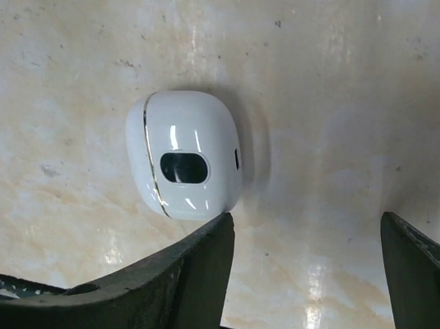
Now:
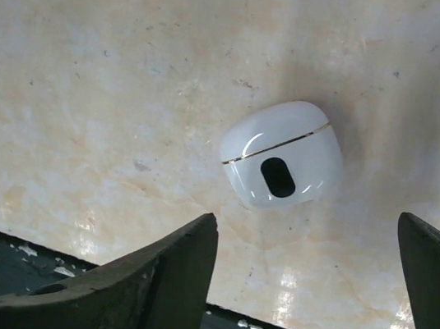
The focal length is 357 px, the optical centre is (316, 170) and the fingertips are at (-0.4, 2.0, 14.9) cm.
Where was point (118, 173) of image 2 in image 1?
[29, 182]
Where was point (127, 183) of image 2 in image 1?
[41, 191]
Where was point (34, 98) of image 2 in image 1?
out of view
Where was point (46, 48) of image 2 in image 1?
out of view
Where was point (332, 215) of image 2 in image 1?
[249, 198]
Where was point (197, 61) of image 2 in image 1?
[73, 47]
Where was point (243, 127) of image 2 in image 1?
[136, 113]
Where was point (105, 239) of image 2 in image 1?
[37, 254]
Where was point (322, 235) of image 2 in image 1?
[245, 222]
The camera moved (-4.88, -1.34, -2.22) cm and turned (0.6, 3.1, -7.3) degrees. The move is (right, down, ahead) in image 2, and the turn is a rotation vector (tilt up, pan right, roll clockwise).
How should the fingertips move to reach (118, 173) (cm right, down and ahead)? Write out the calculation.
Same point in image 1: (29, 182)
Lens distortion: small
With the camera's turn undone = (29, 182) rotated by (-0.6, -3.1, 7.3) degrees = (-4, 147)
Parallax in x = -4 - 118 = -122 px
Pixels from centre = -4 - 316 = -320 px
Depth = (focal length * move right - pixels from centre * move ahead) / parallax = (357 * (-4.88) - (-320) * (-2.22)) / (-122) = (-1742.16 - 710.4) / (-122) = -2452.56 / (-122) = 20.1 cm
Right of the camera: about -11.3 cm
Down from the camera: about 0.2 cm
Offset = (right, down, depth) - fingertips = (-11.3, 0.2, 20.1) - (-0.4, 2.0, 14.9) = (-10.9, -1.8, 5.2) cm
Is that point where the fingertips would close? no
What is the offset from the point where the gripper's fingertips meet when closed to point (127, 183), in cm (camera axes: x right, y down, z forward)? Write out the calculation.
Same point in image 1: (41, 191)
Lens distortion: small
With the camera's turn undone = (41, 191) rotated by (-0.6, -3.1, 7.3) degrees = (8, 158)
Parallax in x = 8 - 127 = -119 px
Pixels from centre = 8 - 316 = -308 px
Depth = (focal length * move right - pixels from centre * move ahead) / parallax = (357 * (-4.88) - (-308) * (-2.22)) / (-119) = (-1742.16 - 683.76) / (-119) = -2425.92 / (-119) = 20.4 cm
Right of the camera = (x - centre x) * depth / focal length = (127 - 316) * 20.4 / 357 = -10.8 cm
Down from the camera = (y - centre y) * depth / focal length = (183 - 170) * 20.4 / 357 = 0.7 cm
Offset = (right, down, depth) - fingertips = (-10.8, 0.7, 20.4) - (-0.4, 2.0, 14.9) = (-10.4, -1.3, 5.5) cm
Is that point where the fingertips would close? no
